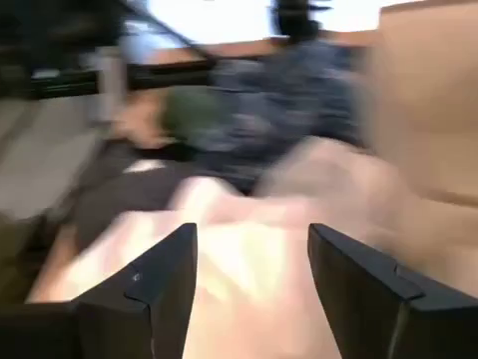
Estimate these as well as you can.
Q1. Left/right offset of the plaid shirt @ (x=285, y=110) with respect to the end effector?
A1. It's 6.3cm right.

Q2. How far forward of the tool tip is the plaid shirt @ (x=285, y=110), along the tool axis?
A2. 31.0cm from the fingertips.

